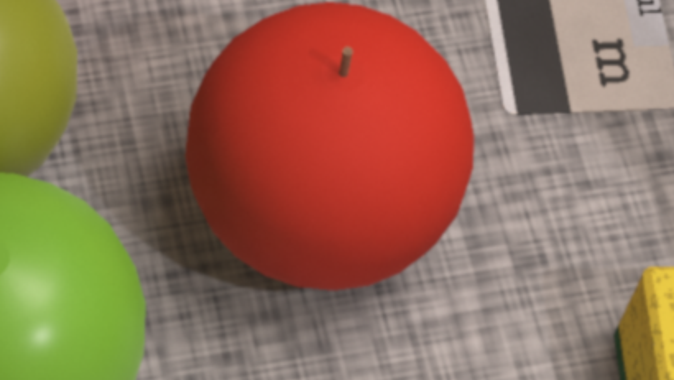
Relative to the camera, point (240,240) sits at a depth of 55.1 cm.
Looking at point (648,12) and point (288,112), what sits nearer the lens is point (288,112).
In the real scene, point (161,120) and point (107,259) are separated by 10.0 cm, point to point.
